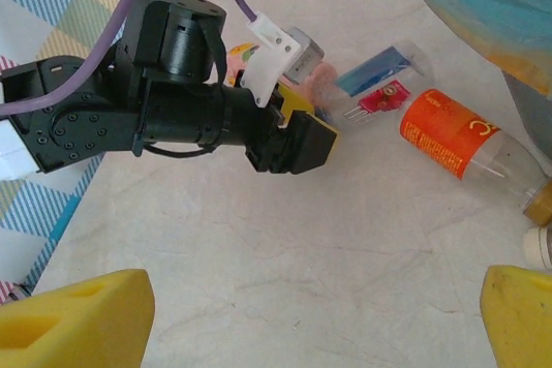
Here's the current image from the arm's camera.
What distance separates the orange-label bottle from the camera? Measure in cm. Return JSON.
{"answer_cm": 36.1}

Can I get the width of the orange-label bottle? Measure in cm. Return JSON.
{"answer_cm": 7.4}

